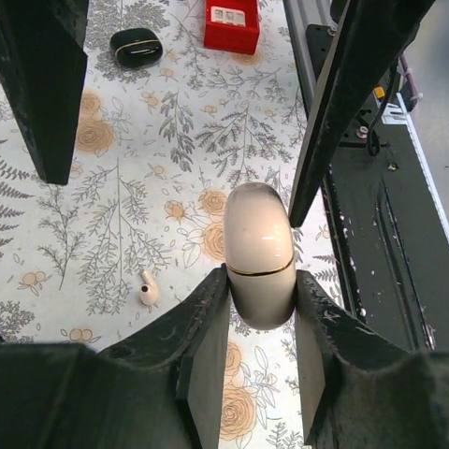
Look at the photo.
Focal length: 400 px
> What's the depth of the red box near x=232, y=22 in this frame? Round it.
50 centimetres
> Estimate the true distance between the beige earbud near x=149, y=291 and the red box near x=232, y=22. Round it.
36 centimetres
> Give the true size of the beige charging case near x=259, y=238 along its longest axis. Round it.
5 centimetres
